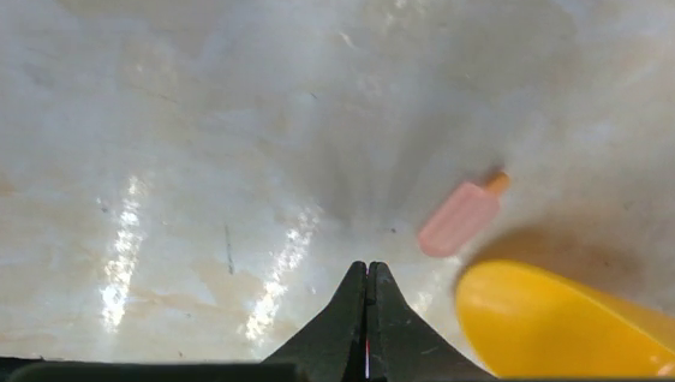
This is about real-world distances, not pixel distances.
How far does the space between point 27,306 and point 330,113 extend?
10.5 centimetres

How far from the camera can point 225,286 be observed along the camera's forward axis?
0.162 m

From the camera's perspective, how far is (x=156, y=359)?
0.586 feet

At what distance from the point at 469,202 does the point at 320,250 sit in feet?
0.157

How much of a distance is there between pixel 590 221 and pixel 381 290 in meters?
0.094

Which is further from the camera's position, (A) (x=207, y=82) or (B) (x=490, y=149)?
(B) (x=490, y=149)

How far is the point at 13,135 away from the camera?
0.119 meters

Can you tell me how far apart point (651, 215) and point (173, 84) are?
0.533 ft

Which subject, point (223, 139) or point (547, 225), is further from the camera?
point (547, 225)

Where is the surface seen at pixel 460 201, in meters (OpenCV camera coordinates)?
(0.038, 0.003, 0.156)

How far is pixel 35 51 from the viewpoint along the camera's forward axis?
10.9cm

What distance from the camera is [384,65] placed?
12.3 centimetres

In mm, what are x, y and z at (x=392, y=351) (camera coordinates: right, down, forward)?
(9, 26, 83)

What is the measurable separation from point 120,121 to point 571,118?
11.7 centimetres

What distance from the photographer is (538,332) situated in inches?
6.46

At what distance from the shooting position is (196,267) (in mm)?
154

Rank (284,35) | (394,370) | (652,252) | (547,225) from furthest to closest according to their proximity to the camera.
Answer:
(652,252), (547,225), (284,35), (394,370)

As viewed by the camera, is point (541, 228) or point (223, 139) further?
point (541, 228)

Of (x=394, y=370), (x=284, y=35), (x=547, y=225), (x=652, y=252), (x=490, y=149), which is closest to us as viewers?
(x=394, y=370)

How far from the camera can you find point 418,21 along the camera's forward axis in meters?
0.118

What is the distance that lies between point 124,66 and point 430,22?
2.67 inches

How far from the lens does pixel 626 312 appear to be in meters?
0.148

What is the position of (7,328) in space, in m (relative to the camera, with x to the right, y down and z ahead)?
(-0.097, 0.041, 0.157)
